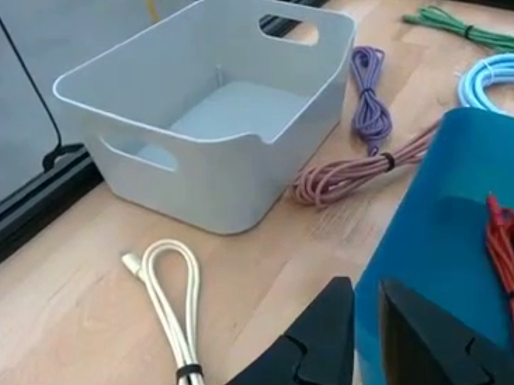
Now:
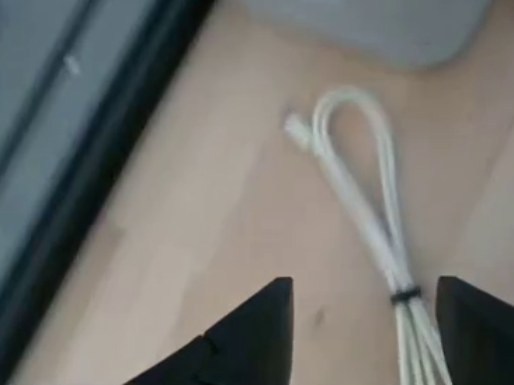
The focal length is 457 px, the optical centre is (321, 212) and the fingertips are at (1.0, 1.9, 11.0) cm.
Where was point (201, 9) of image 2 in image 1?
[82, 186]
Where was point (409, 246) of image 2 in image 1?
[199, 341]
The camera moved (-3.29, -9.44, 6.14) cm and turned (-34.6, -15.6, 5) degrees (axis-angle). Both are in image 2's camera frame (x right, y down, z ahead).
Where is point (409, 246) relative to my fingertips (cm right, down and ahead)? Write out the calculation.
In image 1: (199, 341)
Lens distortion: small
Corrected for the turn = (199, 341) rotated by (34.6, 15.6, -5) degrees = (328, 60)
Parallax in y = 60 - 246 = -186 px
Pixels from centre = 60 - 212 = -152 px
Depth = (focal length · move down - pixels from centre · move ahead) / parallax = (457 · (-9.44) - (-152) · 6.14) / (-186) = (-4314.08 - (-933.28)) / (-186) = -3380.8 / (-186) = 18.2 cm
Right of the camera = (x - centre x) · depth / focal length = (409 - 321) · 18.2 / 457 = 3.5 cm
Down from the camera = (y - centre y) · depth / focal length = (246 - 212) · 18.2 / 457 = 1.4 cm
From the fingertips = (right, down, depth) - fingertips = (3.5, 1.4, 18.2) - (1.0, 1.9, 11.0) = (2.5, -0.5, 7.2) cm
Would the fingertips close on that exact spot? no
